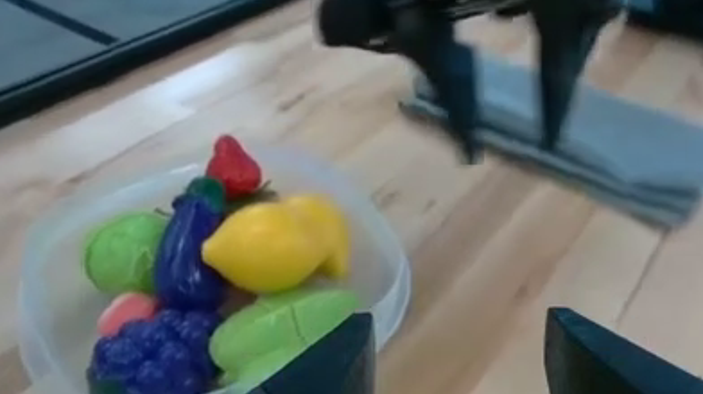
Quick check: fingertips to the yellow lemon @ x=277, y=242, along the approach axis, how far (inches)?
Approx. 6.1 inches
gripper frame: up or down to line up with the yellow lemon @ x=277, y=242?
Down
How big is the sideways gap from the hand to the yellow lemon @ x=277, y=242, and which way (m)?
Left: 0.070 metres
